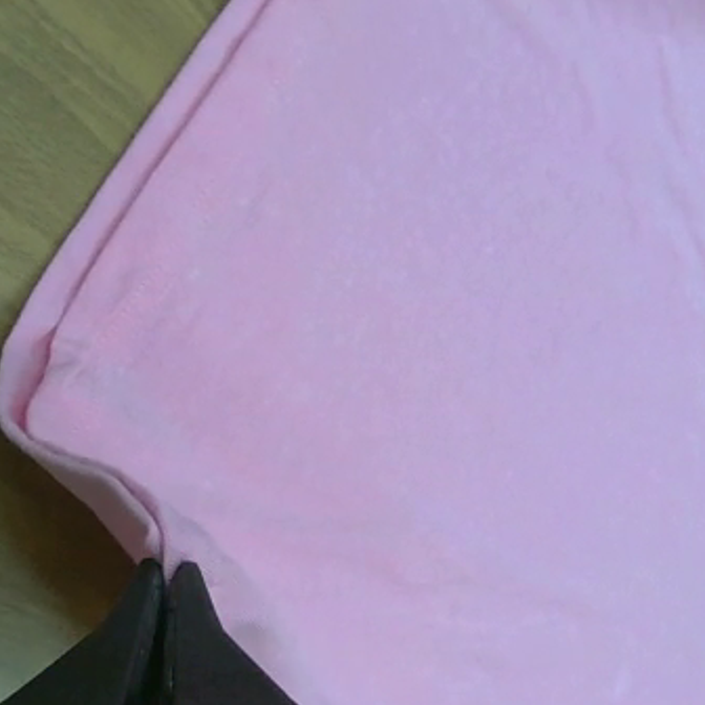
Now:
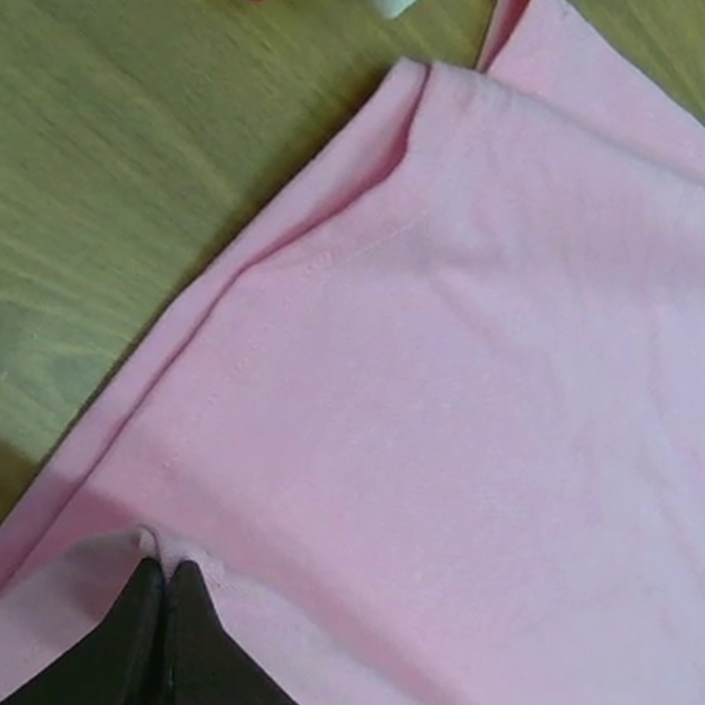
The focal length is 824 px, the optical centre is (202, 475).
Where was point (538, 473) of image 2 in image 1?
[590, 192]
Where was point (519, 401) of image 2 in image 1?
[568, 118]
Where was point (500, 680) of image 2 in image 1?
[579, 396]
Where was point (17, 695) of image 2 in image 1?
on the gripper
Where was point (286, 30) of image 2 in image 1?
out of view
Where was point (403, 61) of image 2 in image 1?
out of view
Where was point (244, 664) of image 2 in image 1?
on the gripper
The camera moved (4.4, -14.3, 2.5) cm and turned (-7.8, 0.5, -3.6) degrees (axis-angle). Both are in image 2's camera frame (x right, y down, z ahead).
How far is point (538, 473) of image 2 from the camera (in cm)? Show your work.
In image 1: (590, 192)
Lens distortion: small
Without the rotation = (590, 192) rotated by (7.8, -0.5, 3.6) degrees = (624, 88)
Disparity in y = 88 - 473 = -385 px
Pixels from centre = 88 - 475 = -387 px
Depth = (focal length * move down - pixels from centre * move ahead) / disparity = (824 * (-14.3) - (-387) * 2.5) / (-385) = (-11783.2 - (-967.5)) / (-385) = -10815.7 / (-385) = 28.1 cm
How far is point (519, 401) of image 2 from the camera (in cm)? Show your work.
In image 1: (568, 118)
Lens distortion: small
Without the rotation = (568, 118) rotated by (7.8, -0.5, 3.6) degrees = (612, 3)
Disparity in y = 3 - 401 = -398 px
Pixels from centre = 3 - 475 = -472 px
Depth = (focal length * move down - pixels from centre * move ahead) / disparity = (824 * (-14.3) - (-472) * 2.5) / (-398) = (-11783.2 - (-1180)) / (-398) = -10603.2 / (-398) = 26.6 cm
